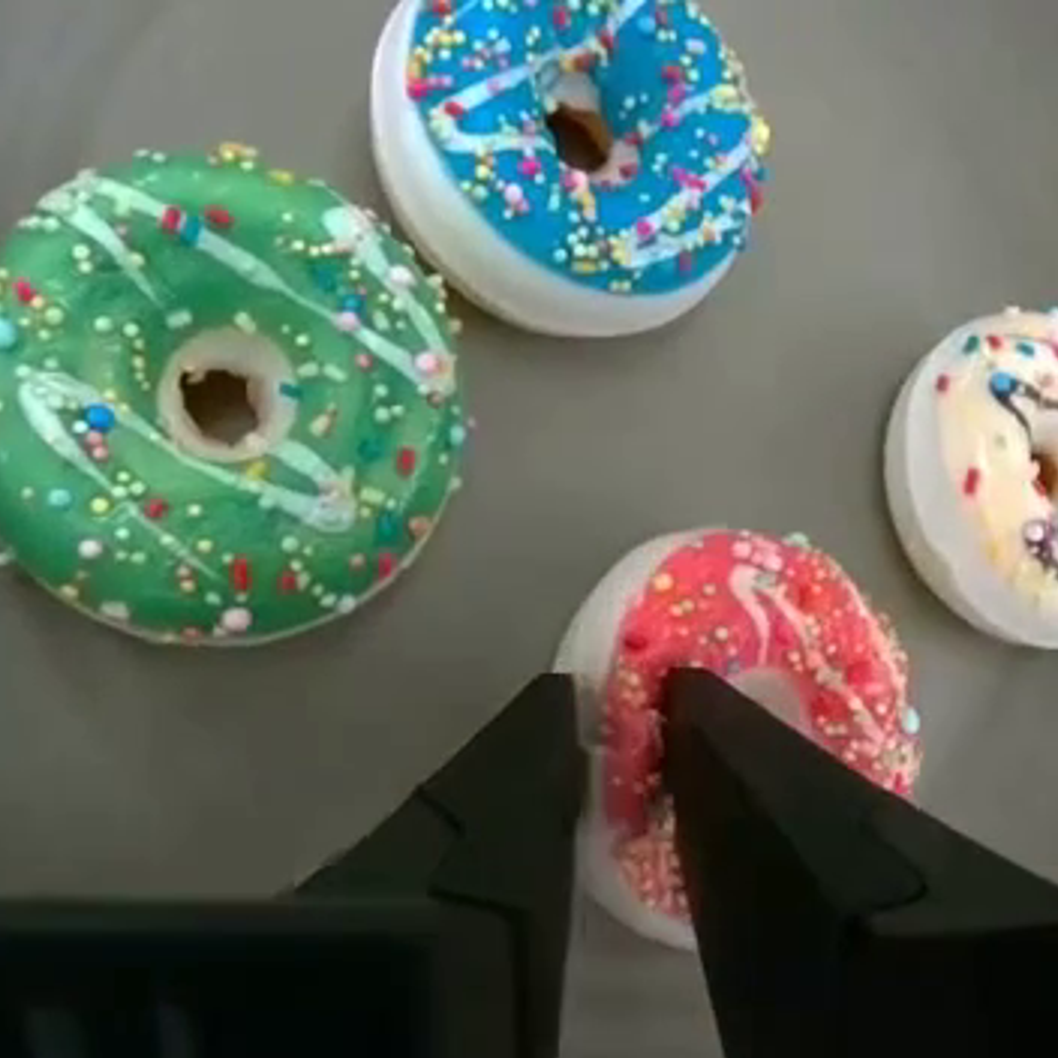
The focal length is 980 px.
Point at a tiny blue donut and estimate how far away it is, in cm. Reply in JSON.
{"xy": [572, 130], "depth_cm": 12.2}
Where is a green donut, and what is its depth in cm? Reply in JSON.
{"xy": [211, 422], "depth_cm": 9.8}
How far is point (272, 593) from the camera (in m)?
0.09
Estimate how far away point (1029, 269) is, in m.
0.16
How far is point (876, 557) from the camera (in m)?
0.14
